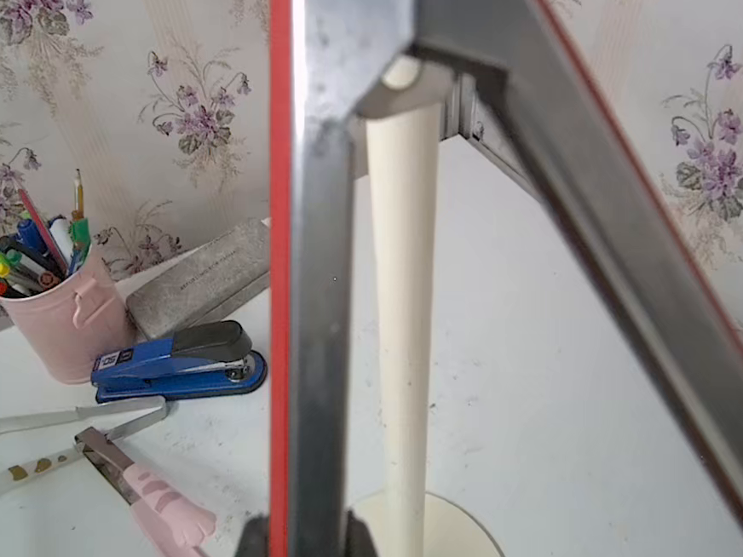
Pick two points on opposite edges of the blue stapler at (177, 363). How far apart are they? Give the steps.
Real size ~ 5.8 cm
Edges: (175, 335), (181, 398)
Size in the image = sqrt((181 - 175)**2 + (398 - 335)**2) = 63 px
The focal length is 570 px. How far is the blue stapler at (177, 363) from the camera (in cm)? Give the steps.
Distance = focal length * real size / size in the image = 570 * 5.8 / 63 = 52.5 cm
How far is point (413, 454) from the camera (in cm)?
24.5
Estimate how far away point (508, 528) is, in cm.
40.9
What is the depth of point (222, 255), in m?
0.595
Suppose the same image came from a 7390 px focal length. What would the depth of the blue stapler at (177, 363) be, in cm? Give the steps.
Distance = focal length * real size / size in the image = 7390 * 5.8 / 63 = 680.3 cm
